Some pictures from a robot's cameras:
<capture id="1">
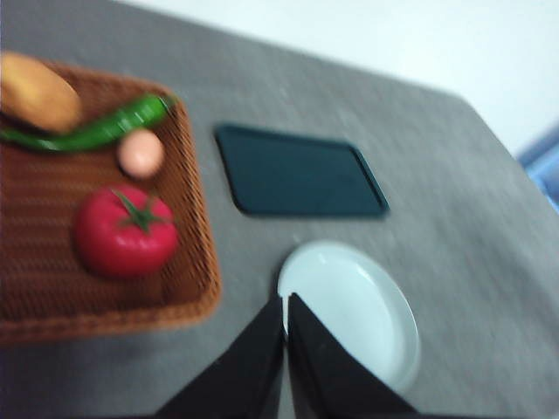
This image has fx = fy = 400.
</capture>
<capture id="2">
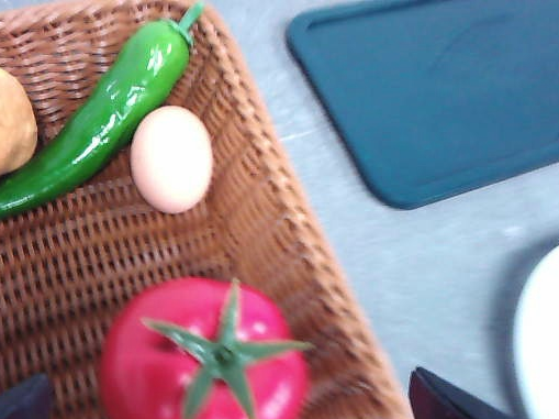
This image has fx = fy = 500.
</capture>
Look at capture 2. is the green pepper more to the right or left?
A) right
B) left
B
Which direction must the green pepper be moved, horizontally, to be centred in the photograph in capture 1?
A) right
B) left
A
